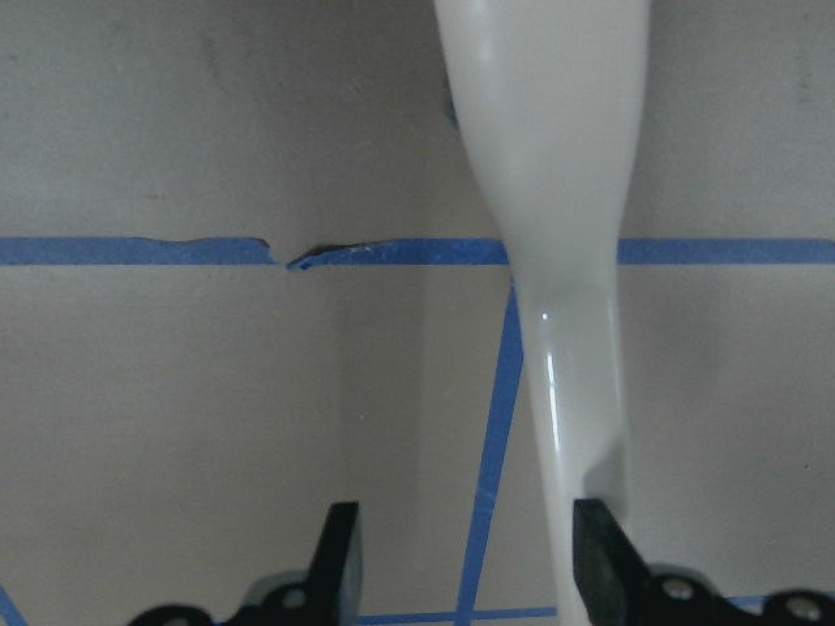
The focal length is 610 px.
EE-frame vertical error the smooth cream-white plastic handle seen at (546, 72) - up by 0.108 m
lateral correction for the smooth cream-white plastic handle seen at (546, 72) - right
measured depth of the smooth cream-white plastic handle seen at (546, 72) - 0.114 m
